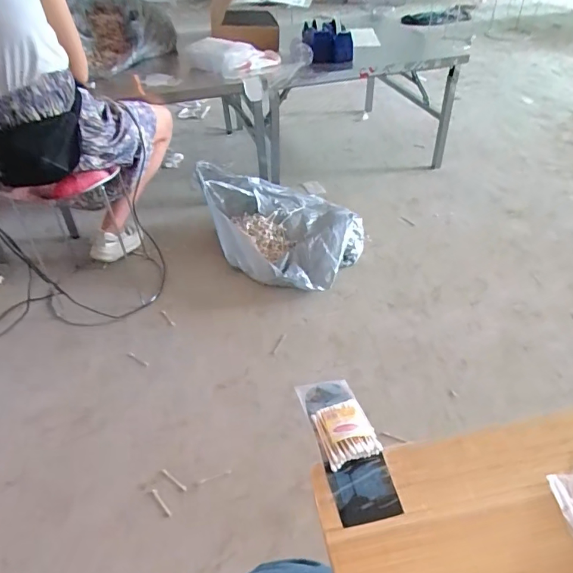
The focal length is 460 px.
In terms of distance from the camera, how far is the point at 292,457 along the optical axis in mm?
998

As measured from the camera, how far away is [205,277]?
154.8 cm

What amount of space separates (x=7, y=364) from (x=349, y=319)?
954 millimetres

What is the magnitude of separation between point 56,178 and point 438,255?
120.8 centimetres

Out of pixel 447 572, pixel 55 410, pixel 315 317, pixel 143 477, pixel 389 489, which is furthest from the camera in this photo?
pixel 315 317

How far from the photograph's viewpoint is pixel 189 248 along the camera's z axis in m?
1.688

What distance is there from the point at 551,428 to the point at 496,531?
135 millimetres

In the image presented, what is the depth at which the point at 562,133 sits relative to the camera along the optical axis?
203.6 centimetres

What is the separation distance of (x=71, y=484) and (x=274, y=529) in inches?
17.34

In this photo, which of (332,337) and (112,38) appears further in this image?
(112,38)

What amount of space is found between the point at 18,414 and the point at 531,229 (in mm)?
1742

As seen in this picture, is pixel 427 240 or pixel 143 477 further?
pixel 427 240

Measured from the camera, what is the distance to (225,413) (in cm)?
113.5

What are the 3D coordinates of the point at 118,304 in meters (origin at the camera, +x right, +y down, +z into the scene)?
(-0.509, 0.053, 1.388)

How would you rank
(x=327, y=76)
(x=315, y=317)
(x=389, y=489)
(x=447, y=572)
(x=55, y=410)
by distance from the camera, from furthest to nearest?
(x=327, y=76), (x=315, y=317), (x=55, y=410), (x=389, y=489), (x=447, y=572)

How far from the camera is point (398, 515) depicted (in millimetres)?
430

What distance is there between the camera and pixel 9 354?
4.220 ft

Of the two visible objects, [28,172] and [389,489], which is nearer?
[389,489]

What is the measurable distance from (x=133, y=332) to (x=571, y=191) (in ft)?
5.717

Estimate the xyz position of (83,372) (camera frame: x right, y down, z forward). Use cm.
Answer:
(-53.4, 22.6, 120.4)

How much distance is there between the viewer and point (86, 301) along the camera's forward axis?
4.549 ft

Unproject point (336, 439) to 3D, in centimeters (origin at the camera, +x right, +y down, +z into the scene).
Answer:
(5.2, 16.2, 48.3)

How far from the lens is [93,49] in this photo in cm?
165.8
